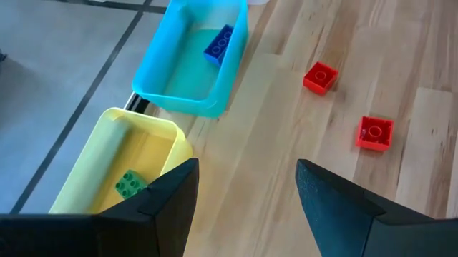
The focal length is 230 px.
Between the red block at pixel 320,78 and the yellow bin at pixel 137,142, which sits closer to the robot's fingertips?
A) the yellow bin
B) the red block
B
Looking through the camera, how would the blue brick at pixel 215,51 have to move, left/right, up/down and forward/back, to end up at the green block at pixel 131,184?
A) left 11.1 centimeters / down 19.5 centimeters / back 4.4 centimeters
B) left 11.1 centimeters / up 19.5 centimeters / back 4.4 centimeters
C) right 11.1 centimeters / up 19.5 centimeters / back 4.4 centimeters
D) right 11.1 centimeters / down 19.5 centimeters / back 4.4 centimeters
A
